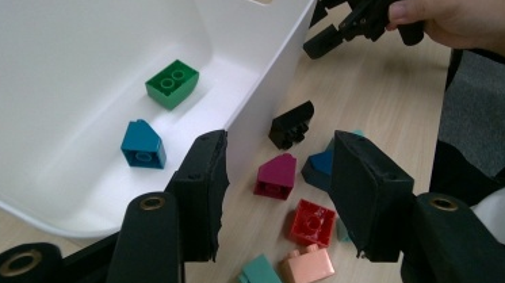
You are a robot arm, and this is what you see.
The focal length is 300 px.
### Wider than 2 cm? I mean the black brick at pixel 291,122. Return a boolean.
true

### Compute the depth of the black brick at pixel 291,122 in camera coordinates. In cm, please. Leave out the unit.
28

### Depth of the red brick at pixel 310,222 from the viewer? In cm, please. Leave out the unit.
25

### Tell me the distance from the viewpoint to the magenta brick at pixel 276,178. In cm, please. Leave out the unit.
25

